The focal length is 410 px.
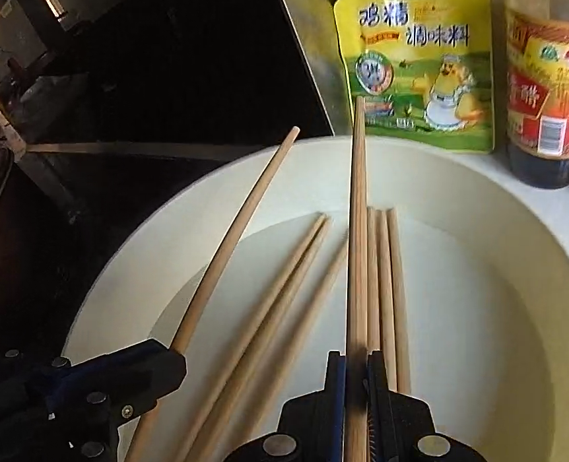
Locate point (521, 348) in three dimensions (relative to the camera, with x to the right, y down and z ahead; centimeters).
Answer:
(11.9, 5.8, 17.3)

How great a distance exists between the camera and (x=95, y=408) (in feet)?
0.364

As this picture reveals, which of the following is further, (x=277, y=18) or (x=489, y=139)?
(x=489, y=139)

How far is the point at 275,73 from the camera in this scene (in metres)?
0.299

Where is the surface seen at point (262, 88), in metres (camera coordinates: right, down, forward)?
(-0.021, -0.117, 0.320)

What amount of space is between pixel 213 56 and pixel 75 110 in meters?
0.602

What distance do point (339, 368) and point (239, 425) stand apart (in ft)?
0.413

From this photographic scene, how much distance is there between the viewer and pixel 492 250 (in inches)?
7.91

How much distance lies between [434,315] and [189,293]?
16.8 cm

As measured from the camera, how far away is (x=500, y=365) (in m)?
0.172

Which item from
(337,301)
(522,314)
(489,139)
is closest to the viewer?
(522,314)

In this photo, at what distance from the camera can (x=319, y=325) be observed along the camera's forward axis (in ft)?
0.747

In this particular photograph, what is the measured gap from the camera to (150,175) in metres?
0.462

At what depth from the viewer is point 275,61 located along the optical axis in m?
0.289

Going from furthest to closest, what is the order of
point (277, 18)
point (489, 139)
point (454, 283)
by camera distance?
point (489, 139) → point (277, 18) → point (454, 283)

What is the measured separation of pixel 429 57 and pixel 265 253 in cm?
19.0

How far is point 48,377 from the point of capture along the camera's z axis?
13.0 centimetres

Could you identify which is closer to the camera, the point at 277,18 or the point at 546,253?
the point at 546,253

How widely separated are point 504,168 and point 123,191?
1.339 feet

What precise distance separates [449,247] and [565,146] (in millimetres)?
108

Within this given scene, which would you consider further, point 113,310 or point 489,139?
point 489,139

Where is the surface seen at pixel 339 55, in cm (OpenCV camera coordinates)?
(4.1, -14.7, 31.3)

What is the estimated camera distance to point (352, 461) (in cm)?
10.1
